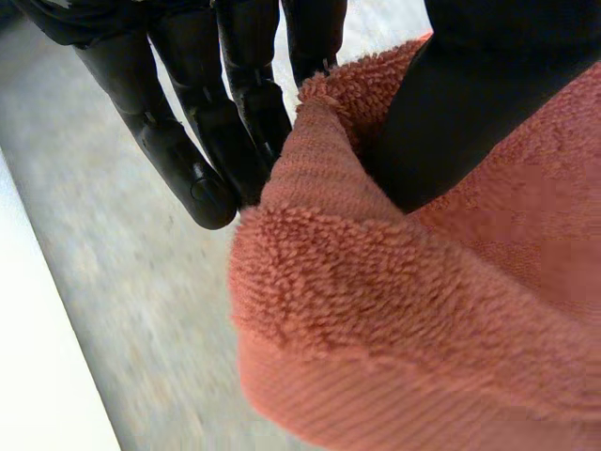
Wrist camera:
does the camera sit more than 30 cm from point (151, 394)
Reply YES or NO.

YES

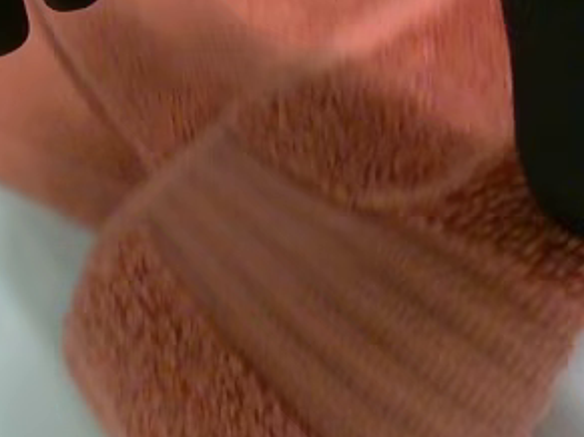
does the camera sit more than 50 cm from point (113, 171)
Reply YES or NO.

NO

